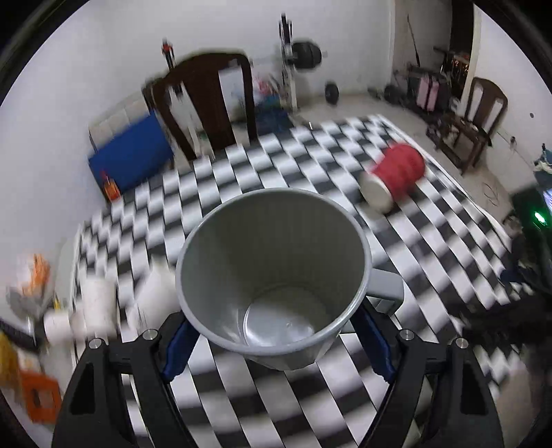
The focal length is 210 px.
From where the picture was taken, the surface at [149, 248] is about 33.6 cm away.
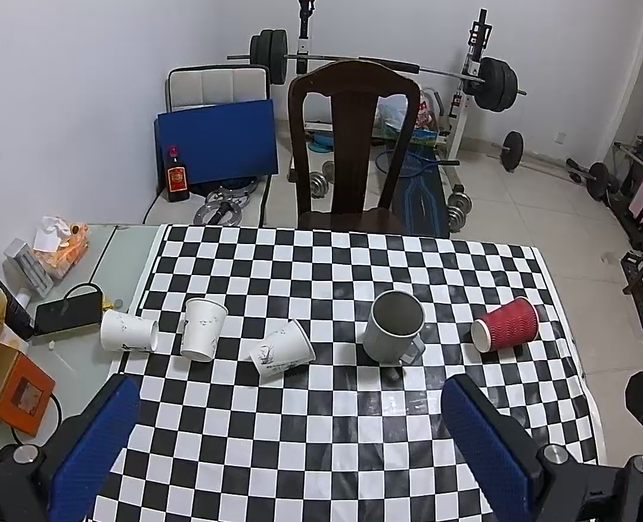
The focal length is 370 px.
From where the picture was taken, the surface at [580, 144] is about 244.1 cm away.
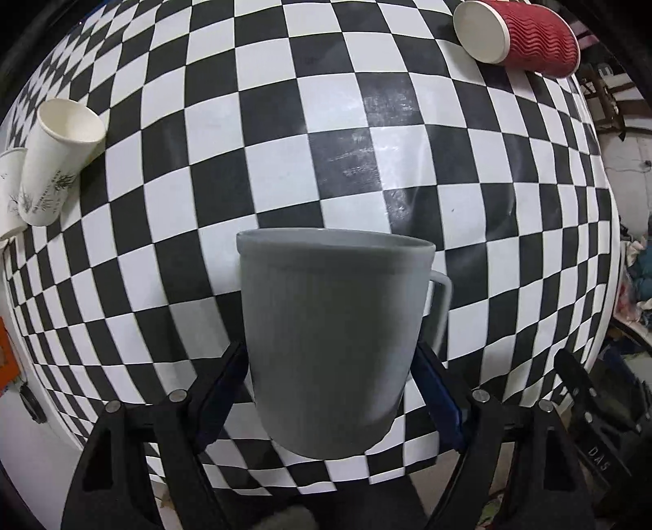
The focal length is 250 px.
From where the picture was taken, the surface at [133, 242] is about 11.6 cm away.
